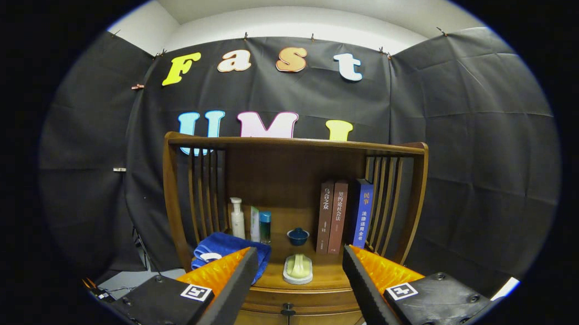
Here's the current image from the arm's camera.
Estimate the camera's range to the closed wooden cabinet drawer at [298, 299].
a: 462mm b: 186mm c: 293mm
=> c
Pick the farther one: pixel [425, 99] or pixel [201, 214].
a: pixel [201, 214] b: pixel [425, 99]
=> b
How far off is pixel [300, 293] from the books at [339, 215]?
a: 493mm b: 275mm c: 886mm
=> b
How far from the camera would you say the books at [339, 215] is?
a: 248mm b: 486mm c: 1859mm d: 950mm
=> b
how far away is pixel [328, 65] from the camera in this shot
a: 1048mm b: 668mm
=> a
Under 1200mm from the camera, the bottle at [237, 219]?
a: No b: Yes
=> b
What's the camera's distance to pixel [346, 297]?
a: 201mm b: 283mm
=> b
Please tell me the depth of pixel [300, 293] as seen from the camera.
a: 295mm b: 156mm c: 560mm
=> a
